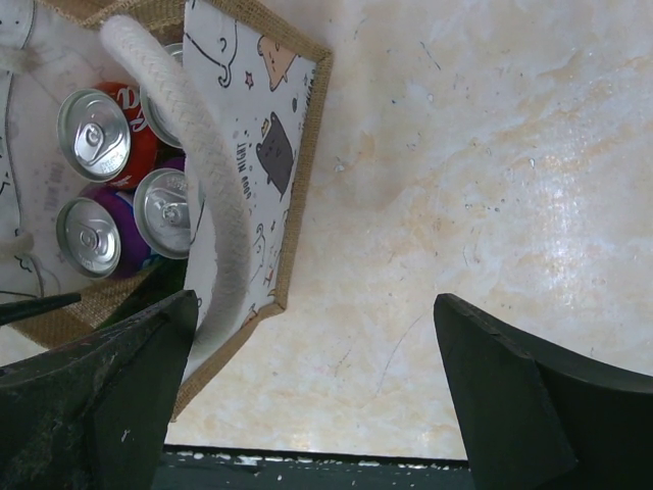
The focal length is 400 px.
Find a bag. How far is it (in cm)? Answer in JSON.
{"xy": [250, 158], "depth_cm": 23.5}
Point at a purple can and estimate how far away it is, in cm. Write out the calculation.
Position in the image: (100, 242)
Opposite edges: (82, 192), (121, 278)
Span in pixels = sqrt((121 - 82)^2 + (278 - 192)^2) = 94 px
Real span ≈ 5.9 cm
Distance from the camera = focal length * real span / span in pixels = 400 * 5.9 / 94 = 25.1 cm
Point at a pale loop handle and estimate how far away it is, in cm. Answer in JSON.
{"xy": [128, 41], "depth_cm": 9.7}
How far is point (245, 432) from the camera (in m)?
0.408
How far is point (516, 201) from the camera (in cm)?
28.8
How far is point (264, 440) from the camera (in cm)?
40.4
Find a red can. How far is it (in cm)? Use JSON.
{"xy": [107, 140], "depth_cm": 23.5}
